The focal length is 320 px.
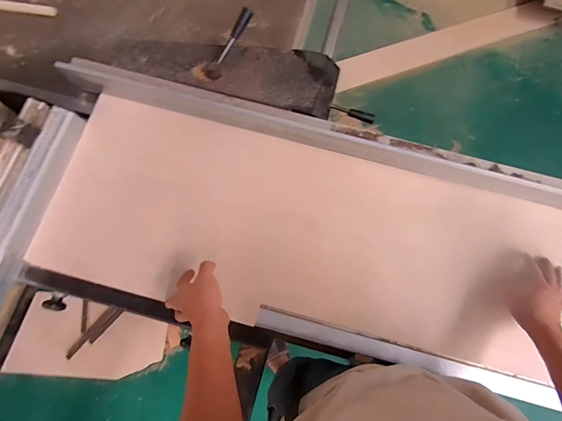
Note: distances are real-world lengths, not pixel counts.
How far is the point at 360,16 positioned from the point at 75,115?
1.763 metres

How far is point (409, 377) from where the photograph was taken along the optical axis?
438 mm

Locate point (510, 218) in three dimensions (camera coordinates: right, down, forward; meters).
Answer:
(0.481, 0.017, 0.632)

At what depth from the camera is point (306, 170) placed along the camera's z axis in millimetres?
679

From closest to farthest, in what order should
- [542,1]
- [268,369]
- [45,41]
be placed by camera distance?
[45,41]
[268,369]
[542,1]

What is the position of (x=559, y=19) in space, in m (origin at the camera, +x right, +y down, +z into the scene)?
(1.564, -1.072, 1.670)

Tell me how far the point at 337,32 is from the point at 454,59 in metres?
1.057

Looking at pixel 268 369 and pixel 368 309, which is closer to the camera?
pixel 368 309

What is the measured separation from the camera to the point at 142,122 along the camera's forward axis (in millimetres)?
722

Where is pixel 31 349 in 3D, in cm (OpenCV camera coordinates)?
(-96.2, 54.1, 130.0)

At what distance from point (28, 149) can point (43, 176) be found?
0.058 meters

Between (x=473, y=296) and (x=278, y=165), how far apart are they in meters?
0.487

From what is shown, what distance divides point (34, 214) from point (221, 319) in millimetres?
452

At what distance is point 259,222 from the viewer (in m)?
0.694

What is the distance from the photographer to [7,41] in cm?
80.8

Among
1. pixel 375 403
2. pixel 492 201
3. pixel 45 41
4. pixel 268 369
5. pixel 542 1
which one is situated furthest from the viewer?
pixel 542 1

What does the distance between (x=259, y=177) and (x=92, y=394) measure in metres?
1.252

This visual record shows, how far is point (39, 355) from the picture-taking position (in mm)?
1309

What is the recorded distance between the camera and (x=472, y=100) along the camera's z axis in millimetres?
1614

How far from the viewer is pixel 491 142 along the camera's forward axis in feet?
5.535

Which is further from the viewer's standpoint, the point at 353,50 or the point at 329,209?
the point at 353,50

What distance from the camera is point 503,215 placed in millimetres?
634

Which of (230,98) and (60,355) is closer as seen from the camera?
(230,98)
